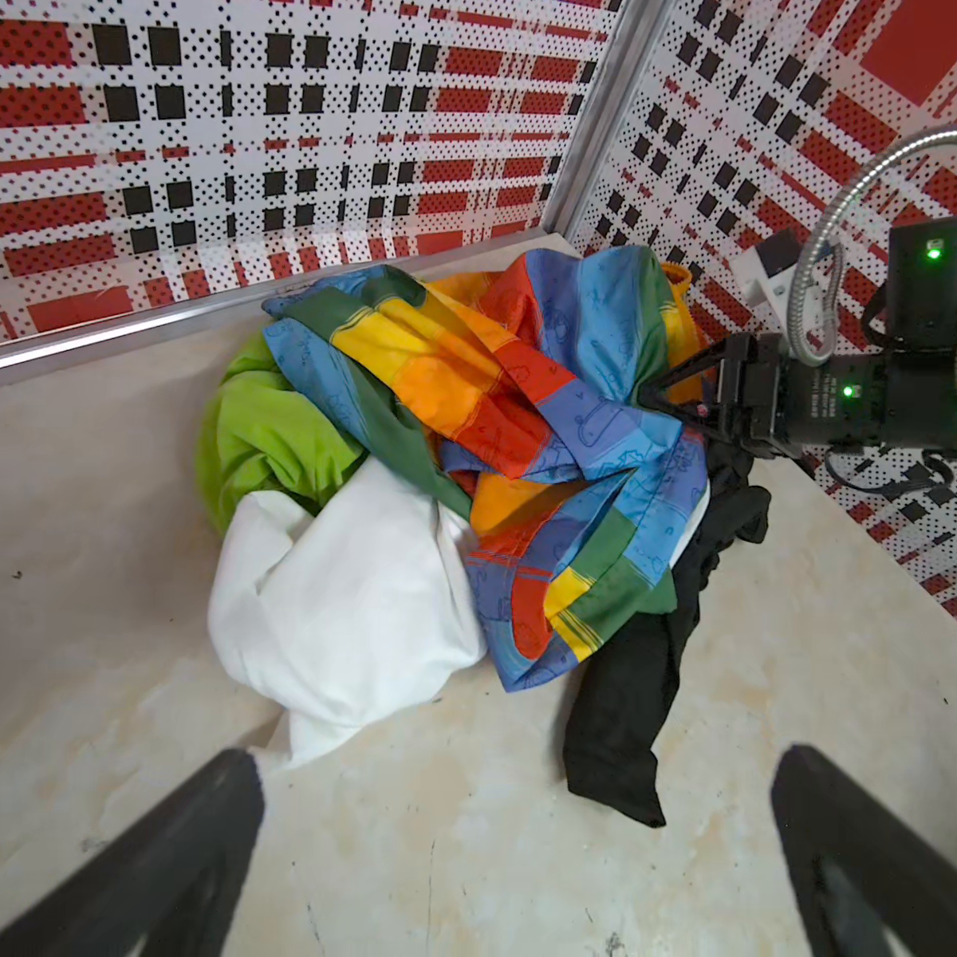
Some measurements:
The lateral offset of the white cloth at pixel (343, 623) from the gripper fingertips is 91 mm to the left.
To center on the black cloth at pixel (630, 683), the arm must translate right.
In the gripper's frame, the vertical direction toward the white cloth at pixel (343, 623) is down.
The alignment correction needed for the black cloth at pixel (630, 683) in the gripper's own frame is 85 mm to the right and 211 mm down.
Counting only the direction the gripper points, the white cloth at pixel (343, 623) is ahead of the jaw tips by 166 mm.
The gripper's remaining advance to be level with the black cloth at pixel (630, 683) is 219 mm.
